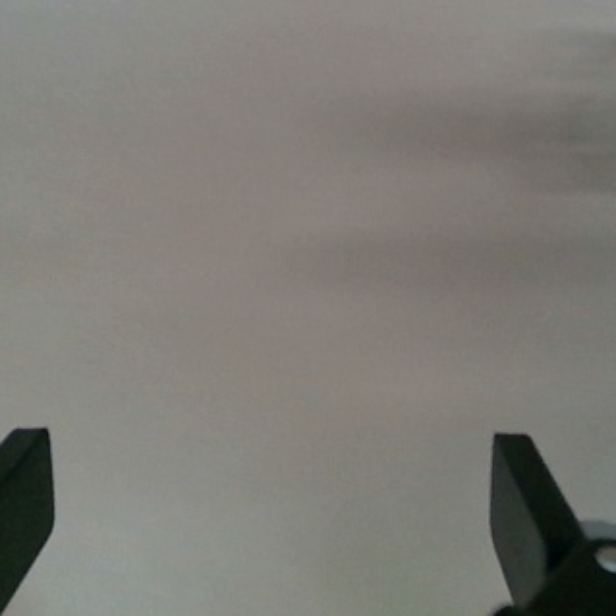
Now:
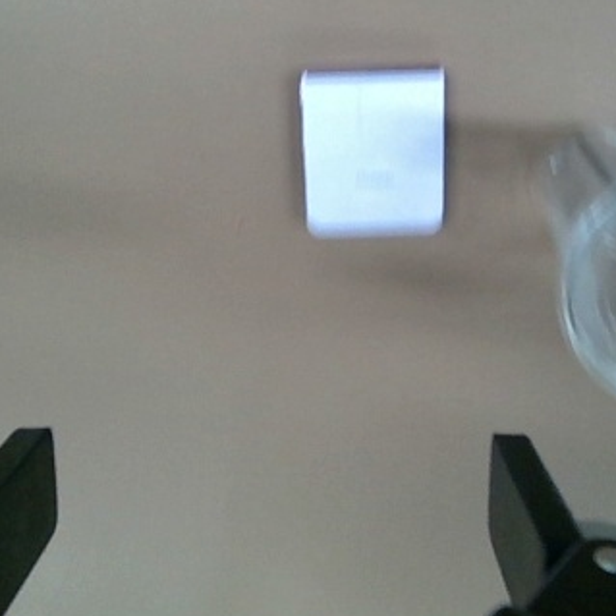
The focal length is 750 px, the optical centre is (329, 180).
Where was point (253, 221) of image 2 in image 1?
[457, 149]
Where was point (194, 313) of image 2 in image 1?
[407, 242]
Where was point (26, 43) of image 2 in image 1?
[245, 14]
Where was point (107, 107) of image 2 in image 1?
[321, 63]
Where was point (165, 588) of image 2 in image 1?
[390, 503]
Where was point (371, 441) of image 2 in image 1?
[570, 335]
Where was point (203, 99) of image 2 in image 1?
[408, 45]
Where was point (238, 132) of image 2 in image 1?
[440, 70]
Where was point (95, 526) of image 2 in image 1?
[324, 456]
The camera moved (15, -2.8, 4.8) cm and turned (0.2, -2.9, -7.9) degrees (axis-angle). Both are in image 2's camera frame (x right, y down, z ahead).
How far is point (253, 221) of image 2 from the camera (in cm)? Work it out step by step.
Same point in image 1: (457, 149)
Lens distortion: small
Corrected for the turn = (457, 149) rotated by (-0.2, 2.9, 7.9) degrees = (499, 172)
Parallax in x = 499 − 253 = 246 px
Pixels from centre = 499 − 329 = 170 px
Depth = (focal length × move right − pixels from centre × move ahead) / parallax = (750 × 15 − 170 × 4.8) / 246 = (11250 − 816) / 246 = 10434 / 246 = 42.4 cm
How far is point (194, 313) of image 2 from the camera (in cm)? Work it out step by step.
Same point in image 1: (407, 242)
Lens distortion: small
Corrected for the turn = (407, 242) rotated by (-0.2, 2.9, 7.9) degrees = (436, 258)
Parallax in x = 436 − 194 = 242 px
Pixels from centre = 436 − 329 = 107 px
Depth = (focal length × move right − pixels from centre × move ahead) / parallax = (750 × 15 − 107 × 4.8) / 242 = (11250 − 513.6) / 242 = 10736.4 / 242 = 44.4 cm
